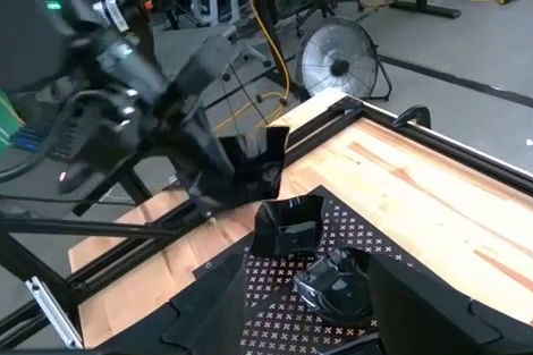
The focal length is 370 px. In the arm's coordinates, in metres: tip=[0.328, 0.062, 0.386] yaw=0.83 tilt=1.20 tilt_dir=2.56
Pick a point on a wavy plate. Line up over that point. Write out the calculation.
Wavy plate: at (337, 282)
Where the gripper would land: below the picture
Error right in the picture: about -0.036 m
Error up in the picture: about 0.151 m
Picture right, in the arm's axes = (cos(yaw), sin(yaw)) = (cos(0.83), sin(0.83)) = (0.675, 0.738)
Picture up, in the arm's axes = (-sin(yaw), cos(yaw)) = (-0.738, 0.675)
Move = error right * picture right + error up * picture up = -0.036 * (0.675, 0.738) + 0.151 * (-0.738, 0.675) = (-0.136, 0.075) m
New position = tip + move = (0.328, 0.062) + (-0.136, 0.075) = (0.192, 0.137) m
Distance to move = sqrt((-0.136)^2 + 0.075^2) = 0.155 m
Lined up to begin with (within 0.02 m)? 0.155 >= 0.02, so no
